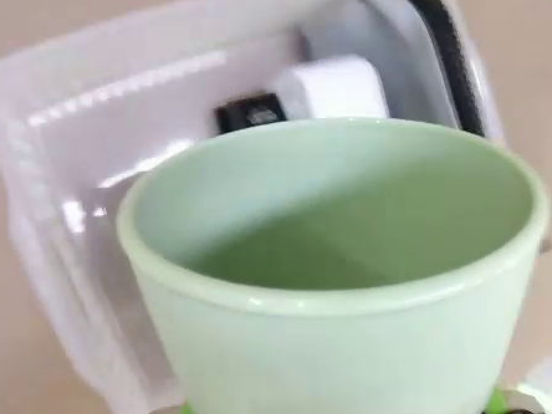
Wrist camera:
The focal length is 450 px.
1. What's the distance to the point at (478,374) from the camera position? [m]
0.070 m.
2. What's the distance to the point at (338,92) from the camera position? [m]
0.243 m.
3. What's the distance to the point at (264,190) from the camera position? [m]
0.117 m.
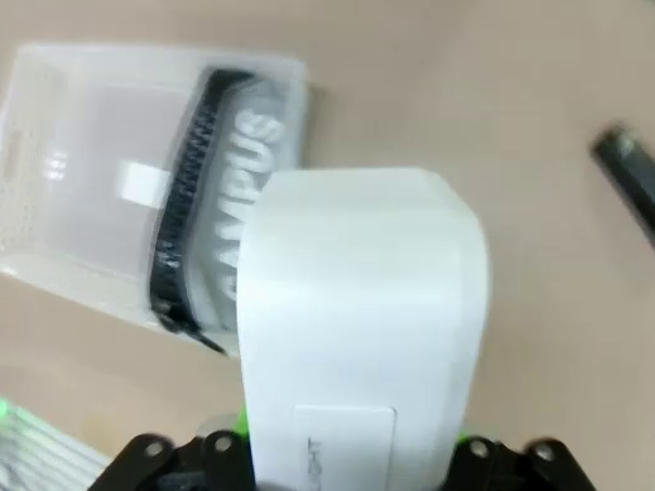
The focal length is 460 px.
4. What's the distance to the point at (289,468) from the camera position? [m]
0.093 m.
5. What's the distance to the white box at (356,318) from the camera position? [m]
0.083 m.
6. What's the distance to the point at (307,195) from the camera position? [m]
0.098 m.
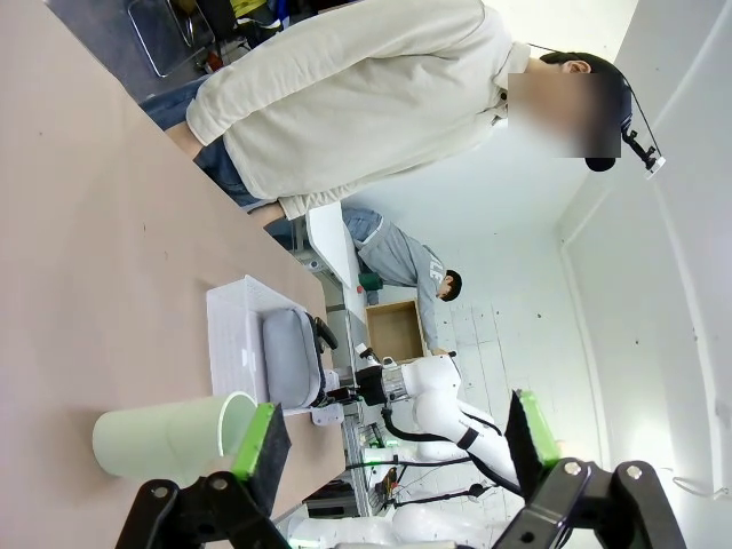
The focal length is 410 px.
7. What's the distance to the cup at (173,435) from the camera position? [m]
0.294 m.
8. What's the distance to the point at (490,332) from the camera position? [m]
3.438 m.
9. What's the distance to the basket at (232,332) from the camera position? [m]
0.568 m.
